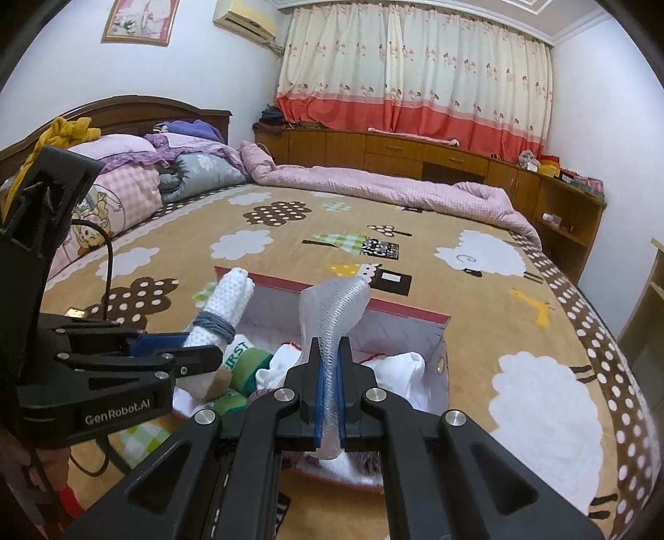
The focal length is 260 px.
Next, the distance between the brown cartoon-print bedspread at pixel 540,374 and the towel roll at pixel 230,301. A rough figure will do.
16 in
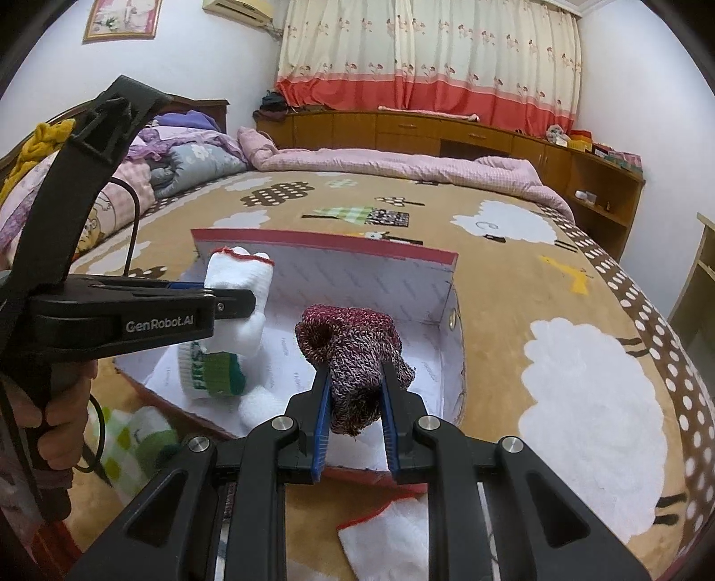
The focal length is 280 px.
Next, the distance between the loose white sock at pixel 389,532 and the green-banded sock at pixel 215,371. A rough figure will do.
7 in
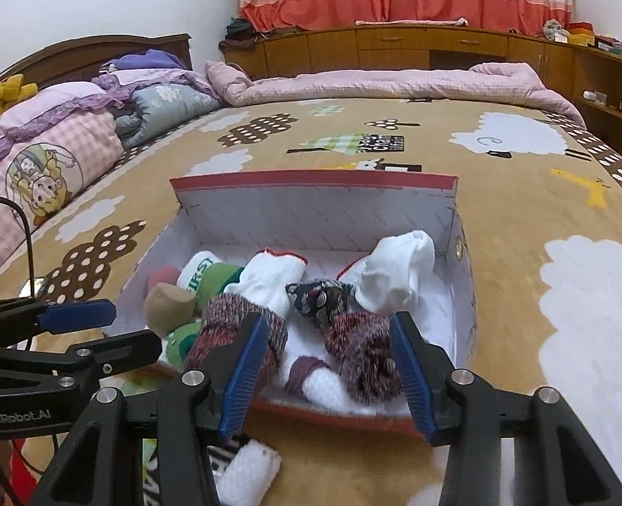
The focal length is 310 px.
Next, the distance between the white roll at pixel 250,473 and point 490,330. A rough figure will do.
8 in
